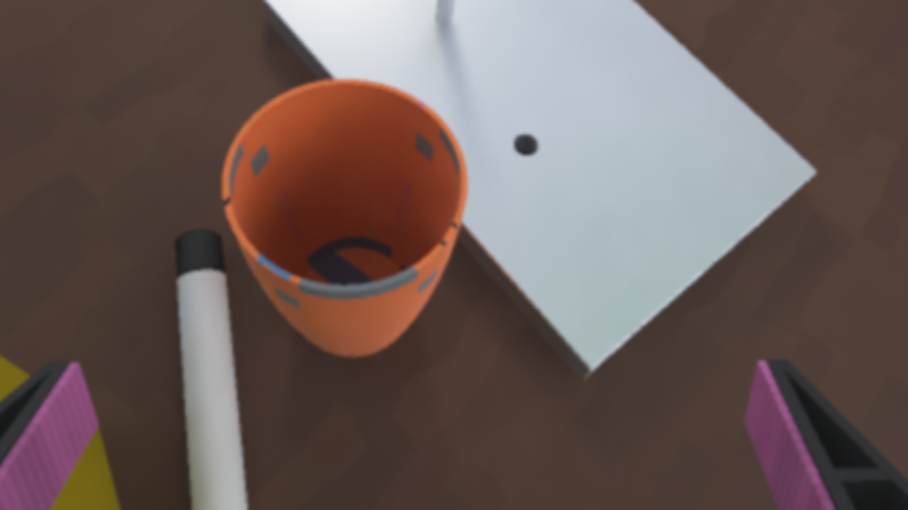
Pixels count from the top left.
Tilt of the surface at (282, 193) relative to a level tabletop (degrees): 84
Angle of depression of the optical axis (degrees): 66
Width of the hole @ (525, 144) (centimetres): 0.9
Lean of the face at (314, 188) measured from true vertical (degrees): 7
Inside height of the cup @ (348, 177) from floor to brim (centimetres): 7.7
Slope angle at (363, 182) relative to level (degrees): 83
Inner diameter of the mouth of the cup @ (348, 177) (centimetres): 5.0
